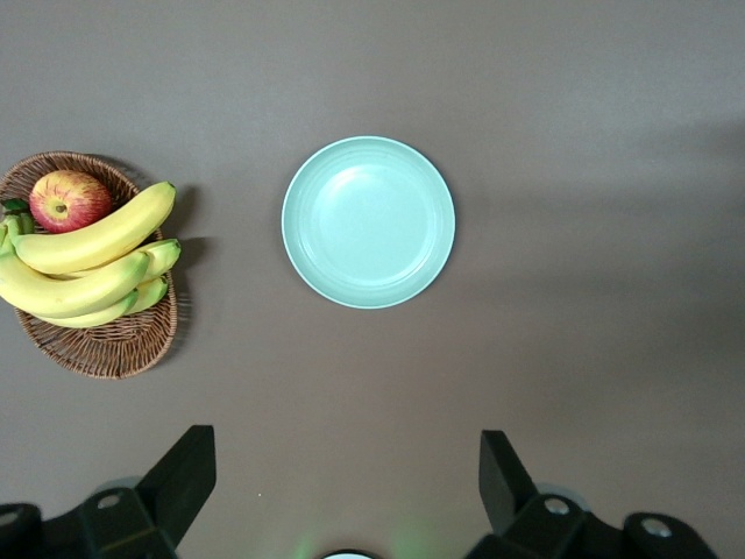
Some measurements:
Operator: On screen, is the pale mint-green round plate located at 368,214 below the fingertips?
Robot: No
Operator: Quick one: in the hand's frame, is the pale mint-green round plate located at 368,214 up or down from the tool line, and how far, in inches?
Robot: 4.4 in up
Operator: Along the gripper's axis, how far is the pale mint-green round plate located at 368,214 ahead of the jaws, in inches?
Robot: Around 15.0 in
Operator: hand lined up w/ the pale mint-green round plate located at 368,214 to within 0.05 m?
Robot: No
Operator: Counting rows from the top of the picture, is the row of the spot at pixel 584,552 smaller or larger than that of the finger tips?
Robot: Larger
